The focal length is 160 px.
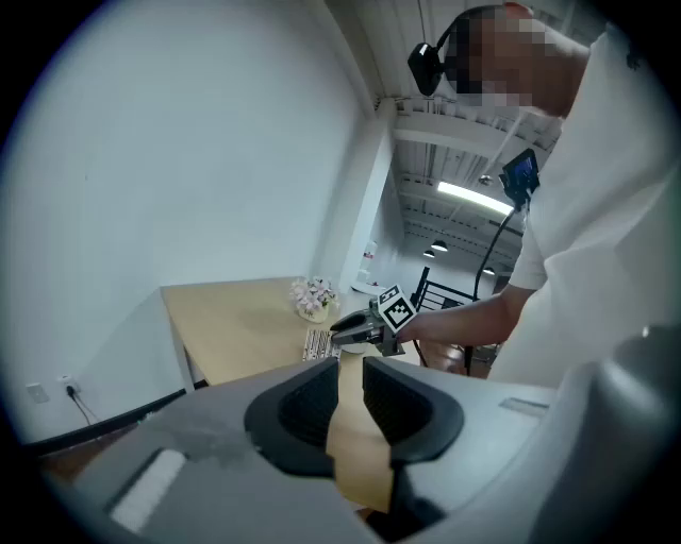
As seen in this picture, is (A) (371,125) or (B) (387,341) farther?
(A) (371,125)

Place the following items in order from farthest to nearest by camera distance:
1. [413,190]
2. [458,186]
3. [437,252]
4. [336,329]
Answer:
[437,252] → [413,190] → [458,186] → [336,329]

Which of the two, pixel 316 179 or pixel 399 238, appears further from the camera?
pixel 399 238

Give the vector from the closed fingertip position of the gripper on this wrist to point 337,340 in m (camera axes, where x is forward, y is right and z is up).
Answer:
(0.244, -0.020, -0.102)

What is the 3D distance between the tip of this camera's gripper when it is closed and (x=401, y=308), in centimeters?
26.1

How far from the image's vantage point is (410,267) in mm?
3962

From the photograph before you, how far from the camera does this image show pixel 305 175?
38.21 inches

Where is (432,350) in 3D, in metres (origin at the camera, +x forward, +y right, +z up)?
(2.171, 1.390, -1.197)

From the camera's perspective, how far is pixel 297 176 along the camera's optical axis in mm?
911

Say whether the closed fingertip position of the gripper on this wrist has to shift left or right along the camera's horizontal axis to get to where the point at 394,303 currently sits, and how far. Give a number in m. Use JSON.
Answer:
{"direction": "right", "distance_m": 0.103}

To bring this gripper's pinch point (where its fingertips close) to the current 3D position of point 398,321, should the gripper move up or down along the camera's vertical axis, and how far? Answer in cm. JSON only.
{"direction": "down", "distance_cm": 5.4}

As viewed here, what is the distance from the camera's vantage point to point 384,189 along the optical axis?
8.006 ft

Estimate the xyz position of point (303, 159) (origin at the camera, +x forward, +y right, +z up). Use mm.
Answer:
(897, -255, 738)

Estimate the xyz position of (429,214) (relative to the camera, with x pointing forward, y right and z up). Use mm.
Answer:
(3651, 2185, 1512)

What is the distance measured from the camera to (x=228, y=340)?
37.8 centimetres

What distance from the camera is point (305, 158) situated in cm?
90.5

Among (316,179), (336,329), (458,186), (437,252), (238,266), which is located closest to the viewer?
(336,329)

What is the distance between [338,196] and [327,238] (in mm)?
414

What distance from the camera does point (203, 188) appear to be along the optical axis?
1.625 feet

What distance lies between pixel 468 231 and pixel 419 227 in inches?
48.89

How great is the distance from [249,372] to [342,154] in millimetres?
1565

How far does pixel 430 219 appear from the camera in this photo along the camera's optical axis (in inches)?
143.39

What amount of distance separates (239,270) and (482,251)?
4.928m

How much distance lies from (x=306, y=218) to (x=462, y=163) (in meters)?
2.410

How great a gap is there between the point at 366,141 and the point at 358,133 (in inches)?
4.73

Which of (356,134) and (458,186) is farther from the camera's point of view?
(458,186)

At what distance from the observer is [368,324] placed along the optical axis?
363mm
